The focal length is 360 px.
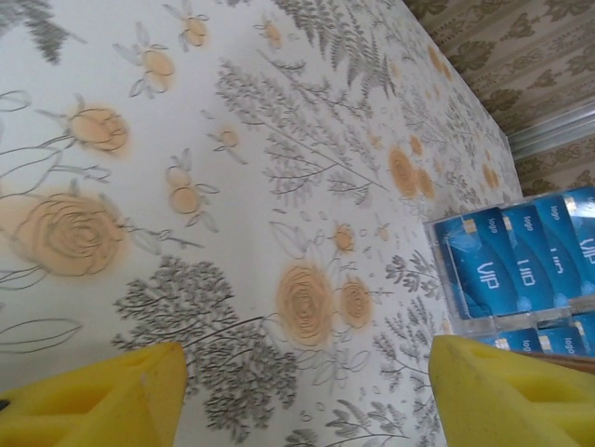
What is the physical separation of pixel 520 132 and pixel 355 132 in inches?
24.80

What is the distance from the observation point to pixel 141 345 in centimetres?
11.9

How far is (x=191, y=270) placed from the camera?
5.51 inches

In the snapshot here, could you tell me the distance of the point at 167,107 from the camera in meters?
0.152

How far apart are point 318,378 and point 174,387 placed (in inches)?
3.94

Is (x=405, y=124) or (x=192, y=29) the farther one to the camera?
(x=405, y=124)

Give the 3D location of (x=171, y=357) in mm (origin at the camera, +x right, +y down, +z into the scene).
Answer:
(-31, 32, 86)

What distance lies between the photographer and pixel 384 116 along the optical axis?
12.26 inches

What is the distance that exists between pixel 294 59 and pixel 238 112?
0.076 meters

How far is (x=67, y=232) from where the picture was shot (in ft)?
0.367

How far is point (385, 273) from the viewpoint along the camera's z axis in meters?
0.243

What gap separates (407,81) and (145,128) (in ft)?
1.039

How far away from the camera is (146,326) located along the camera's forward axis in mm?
122

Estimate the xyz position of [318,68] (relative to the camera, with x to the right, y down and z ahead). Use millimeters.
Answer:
(12, -108, 252)

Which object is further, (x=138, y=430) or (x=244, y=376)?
(x=244, y=376)

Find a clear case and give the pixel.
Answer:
[482,325]

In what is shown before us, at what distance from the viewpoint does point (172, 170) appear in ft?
0.477

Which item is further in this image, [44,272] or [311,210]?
[311,210]
